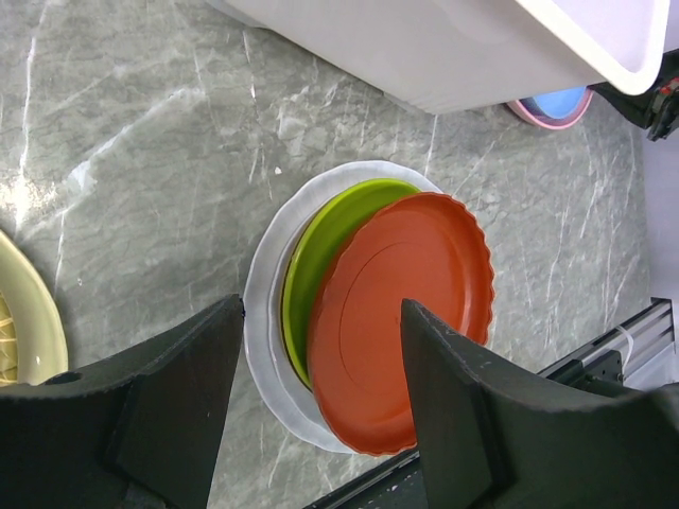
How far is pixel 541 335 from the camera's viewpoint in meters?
0.480

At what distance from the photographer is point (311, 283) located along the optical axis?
0.237 meters

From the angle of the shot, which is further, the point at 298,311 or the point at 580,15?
the point at 580,15

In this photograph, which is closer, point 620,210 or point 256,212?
point 256,212

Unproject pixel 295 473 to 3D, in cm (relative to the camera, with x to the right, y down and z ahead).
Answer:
(-3.2, 16.4, 31.3)

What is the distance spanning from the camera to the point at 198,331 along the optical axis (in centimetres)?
10.6

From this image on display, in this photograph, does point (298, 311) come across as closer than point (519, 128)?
Yes

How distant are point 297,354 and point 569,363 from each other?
0.424m

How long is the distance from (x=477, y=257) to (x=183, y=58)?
0.808ft

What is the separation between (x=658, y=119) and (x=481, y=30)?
0.333 meters

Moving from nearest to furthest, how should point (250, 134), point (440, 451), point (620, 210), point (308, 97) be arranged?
point (440, 451) → point (250, 134) → point (308, 97) → point (620, 210)

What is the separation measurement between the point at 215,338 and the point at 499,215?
14.96 inches

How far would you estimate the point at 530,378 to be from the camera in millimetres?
80

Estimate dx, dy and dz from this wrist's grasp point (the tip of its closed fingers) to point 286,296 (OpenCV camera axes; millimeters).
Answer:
(-22, 4, 79)

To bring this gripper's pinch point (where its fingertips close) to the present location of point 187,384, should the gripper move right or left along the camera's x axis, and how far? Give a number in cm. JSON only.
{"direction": "left", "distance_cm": 2.9}

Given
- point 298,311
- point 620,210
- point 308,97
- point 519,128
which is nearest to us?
point 298,311

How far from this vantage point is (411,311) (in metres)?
0.133

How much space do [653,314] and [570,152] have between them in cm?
32.8

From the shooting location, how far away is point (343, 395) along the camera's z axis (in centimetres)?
25.8

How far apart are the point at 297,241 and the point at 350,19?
0.132 meters

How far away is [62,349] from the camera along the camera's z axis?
0.721ft

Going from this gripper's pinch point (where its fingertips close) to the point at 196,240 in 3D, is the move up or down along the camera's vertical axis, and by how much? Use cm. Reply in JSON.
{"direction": "up", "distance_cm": 2.9}

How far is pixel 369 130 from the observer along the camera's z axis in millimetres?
340

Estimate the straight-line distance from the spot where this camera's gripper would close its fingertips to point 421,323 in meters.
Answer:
0.044

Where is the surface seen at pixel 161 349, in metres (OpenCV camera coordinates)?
(-0.040, 0.021, 0.093)

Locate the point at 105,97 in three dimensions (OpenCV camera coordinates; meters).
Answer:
(-0.135, -0.093, 0.239)

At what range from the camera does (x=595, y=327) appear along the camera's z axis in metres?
0.547
